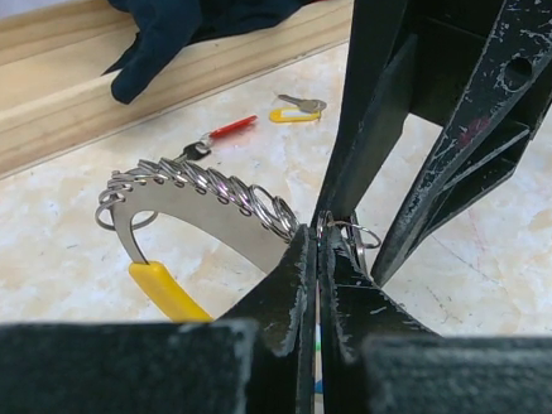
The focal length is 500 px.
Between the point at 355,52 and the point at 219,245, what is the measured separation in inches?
9.17

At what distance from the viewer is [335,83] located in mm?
506

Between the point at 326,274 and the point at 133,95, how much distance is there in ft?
1.206

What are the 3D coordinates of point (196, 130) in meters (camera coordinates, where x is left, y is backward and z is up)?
(0.074, -0.469, 0.072)

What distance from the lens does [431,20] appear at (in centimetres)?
16.3

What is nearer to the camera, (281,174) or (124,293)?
(124,293)

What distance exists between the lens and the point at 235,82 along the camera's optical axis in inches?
20.41

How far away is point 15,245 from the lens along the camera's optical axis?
15.20 inches

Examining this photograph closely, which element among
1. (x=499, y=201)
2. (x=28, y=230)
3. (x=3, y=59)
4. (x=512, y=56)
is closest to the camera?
(x=512, y=56)

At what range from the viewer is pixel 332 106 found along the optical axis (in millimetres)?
475

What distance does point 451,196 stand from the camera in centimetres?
17.9

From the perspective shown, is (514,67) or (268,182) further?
(268,182)

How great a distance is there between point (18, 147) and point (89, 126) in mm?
60

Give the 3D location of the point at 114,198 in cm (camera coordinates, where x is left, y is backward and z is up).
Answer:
(5.5, -17.4, 0.3)

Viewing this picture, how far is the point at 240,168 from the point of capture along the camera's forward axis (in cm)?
42.4

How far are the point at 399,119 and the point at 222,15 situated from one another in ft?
1.252

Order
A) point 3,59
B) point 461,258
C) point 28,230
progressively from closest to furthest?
point 461,258
point 28,230
point 3,59

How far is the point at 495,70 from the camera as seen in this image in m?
0.134

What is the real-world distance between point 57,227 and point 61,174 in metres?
0.067

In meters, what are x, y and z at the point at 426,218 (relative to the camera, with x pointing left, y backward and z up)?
(-0.050, -0.161, -0.004)

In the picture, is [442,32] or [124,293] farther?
[124,293]

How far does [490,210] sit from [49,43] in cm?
54.2

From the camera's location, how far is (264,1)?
50.6 centimetres
